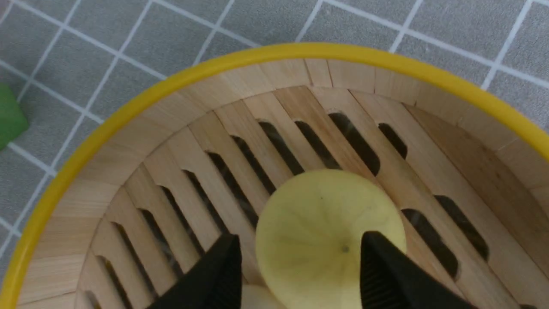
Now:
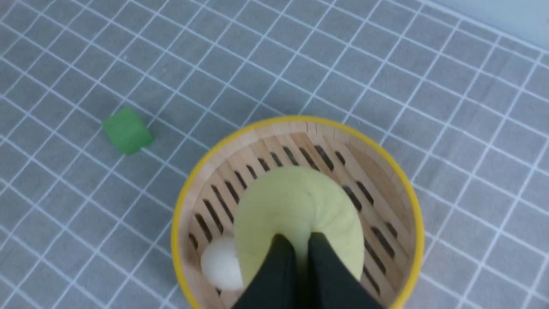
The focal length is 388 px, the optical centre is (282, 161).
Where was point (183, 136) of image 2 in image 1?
[78, 113]
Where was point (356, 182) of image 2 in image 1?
[436, 197]
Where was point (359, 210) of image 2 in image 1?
[450, 267]
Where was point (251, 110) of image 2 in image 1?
[201, 44]
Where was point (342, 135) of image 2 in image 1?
[397, 84]
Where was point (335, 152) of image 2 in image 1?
[381, 128]
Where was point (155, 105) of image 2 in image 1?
[30, 57]
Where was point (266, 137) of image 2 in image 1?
[221, 105]
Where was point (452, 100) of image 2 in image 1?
out of view
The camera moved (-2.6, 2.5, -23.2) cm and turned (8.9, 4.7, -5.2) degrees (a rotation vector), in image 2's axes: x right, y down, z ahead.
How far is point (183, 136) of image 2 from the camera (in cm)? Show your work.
In image 1: (78, 113)
Lens distortion: small
Without the rotation = (78, 113) rotated by (-8.9, -4.7, 5.2) degrees = (41, 152)
Shift in x = 41 - 183 = -142 px
Pixels from centre = 41 - 282 = -241 px
Depth = (focal length × move right - pixels from centre × move ahead) / shift = (388 × (-2.6) - (-241) × (-23.2)) / (-142) = (-1008.8 - 5591.2) / (-142) = -6600 / (-142) = 46.5 cm
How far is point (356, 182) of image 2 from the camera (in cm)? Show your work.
In image 1: (436, 197)
Lens distortion: small
Without the rotation = (436, 197) rotated by (-8.9, -4.7, 5.2) degrees = (398, 270)
Shift in y = 270 - 182 = 88 px
Pixels from centre = 270 - 161 = 109 px
Depth = (focal length × move down - pixels from centre × move ahead) / shift = (388 × 2.5 - 109 × (-23.2)) / 88 = (970 - (-2528.8)) / 88 = 3498.8 / 88 = 39.8 cm
